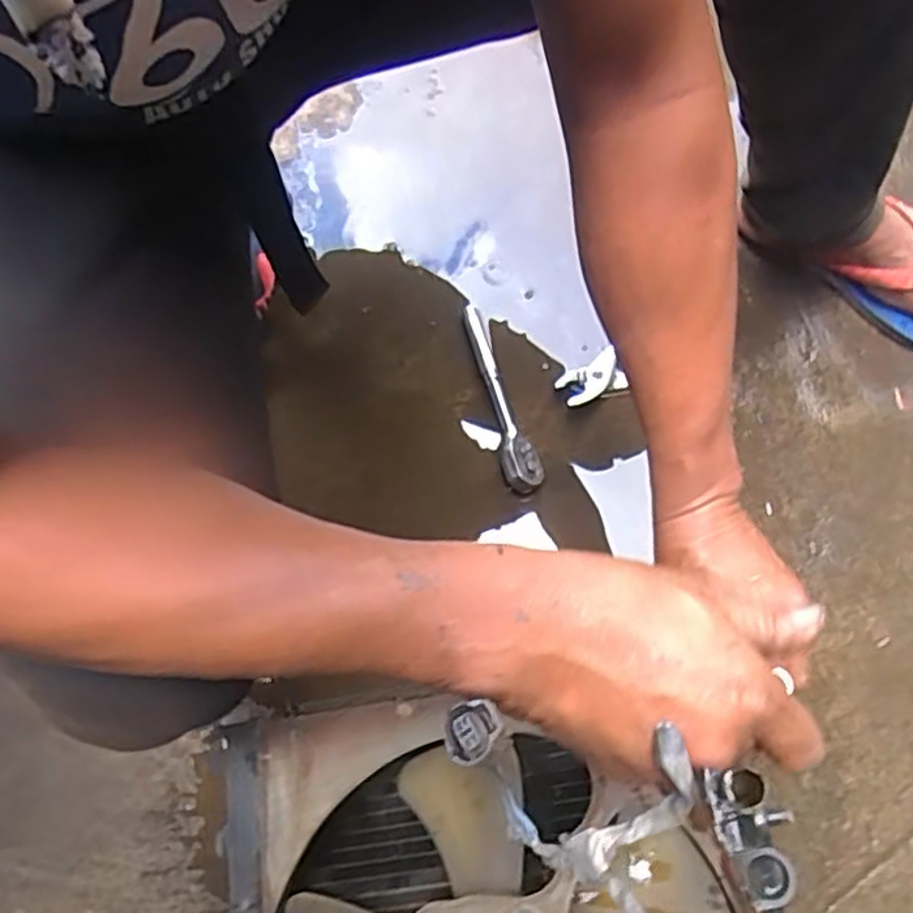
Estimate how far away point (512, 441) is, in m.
0.720
